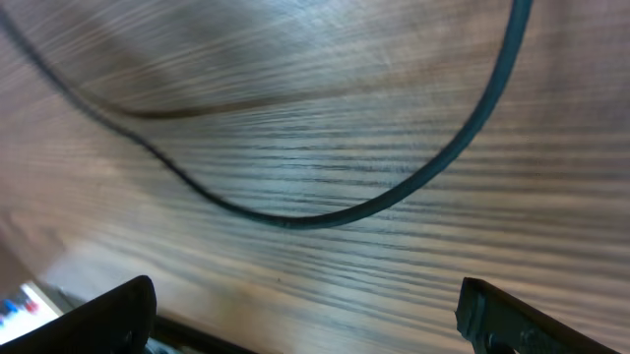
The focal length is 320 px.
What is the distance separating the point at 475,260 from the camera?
13.1cm

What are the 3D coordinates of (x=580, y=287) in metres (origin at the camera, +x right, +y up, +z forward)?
(0.100, -0.041, 0.117)

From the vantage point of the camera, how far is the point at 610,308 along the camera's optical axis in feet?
0.382

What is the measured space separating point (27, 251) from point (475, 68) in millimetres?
723

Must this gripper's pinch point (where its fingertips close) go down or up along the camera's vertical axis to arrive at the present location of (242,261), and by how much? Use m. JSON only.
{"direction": "down", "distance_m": 0.024}

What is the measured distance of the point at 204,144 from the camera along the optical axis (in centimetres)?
16.9

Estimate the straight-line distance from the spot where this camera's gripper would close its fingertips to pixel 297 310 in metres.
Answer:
0.142

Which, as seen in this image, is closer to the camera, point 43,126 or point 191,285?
point 43,126

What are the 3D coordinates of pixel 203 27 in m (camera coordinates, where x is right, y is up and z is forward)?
(-0.044, 0.060, 0.128)

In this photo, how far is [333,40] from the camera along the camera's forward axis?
0.108 m

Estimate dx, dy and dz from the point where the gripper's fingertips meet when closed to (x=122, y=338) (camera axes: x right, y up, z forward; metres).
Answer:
(-0.047, -0.006, -0.016)

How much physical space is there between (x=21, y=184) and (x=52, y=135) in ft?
0.546

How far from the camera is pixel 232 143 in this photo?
0.519ft

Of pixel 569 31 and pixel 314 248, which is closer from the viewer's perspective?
pixel 569 31

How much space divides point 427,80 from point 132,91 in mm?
152

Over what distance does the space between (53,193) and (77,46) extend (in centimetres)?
21.6

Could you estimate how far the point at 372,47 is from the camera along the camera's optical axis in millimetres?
103

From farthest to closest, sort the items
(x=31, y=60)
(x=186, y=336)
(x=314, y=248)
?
(x=186, y=336)
(x=31, y=60)
(x=314, y=248)

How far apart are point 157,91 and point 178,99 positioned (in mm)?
14

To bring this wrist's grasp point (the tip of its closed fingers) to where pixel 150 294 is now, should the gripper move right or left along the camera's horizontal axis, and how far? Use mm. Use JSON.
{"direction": "left", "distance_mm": 47}

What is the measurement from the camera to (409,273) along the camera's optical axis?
0.504 ft

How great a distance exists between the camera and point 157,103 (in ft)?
0.549

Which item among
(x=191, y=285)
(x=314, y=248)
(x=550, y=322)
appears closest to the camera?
(x=550, y=322)

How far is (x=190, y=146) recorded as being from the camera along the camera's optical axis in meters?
0.175

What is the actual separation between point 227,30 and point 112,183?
182 millimetres

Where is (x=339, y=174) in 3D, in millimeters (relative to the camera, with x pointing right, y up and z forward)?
(12, 1, 139)

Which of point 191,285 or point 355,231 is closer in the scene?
point 355,231
